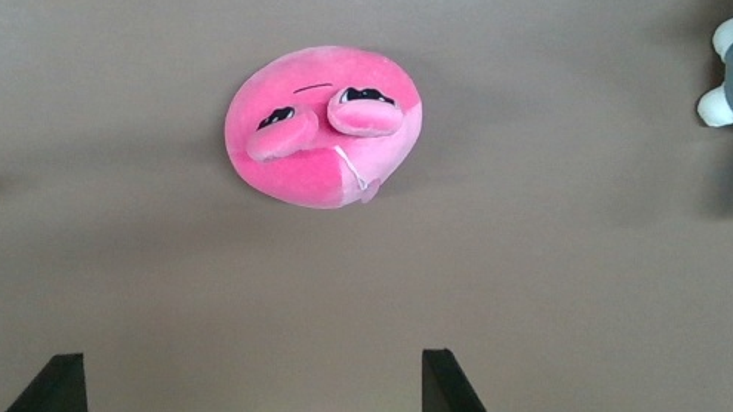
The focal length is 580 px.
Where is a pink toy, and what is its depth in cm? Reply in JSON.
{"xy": [323, 122], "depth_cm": 47.6}
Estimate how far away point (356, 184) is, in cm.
50.6
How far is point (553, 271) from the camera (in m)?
0.648
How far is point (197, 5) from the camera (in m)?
0.607
